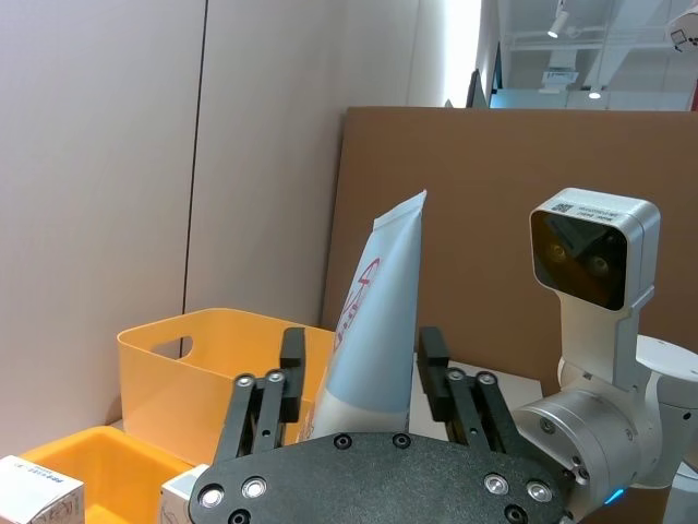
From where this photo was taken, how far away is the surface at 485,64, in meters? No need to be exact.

2.90m

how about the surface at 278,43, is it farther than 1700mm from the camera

no

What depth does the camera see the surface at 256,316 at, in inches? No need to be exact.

25in

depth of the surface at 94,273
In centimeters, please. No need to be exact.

45cm

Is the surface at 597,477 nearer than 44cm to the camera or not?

yes

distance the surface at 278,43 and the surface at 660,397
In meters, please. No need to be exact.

0.69m

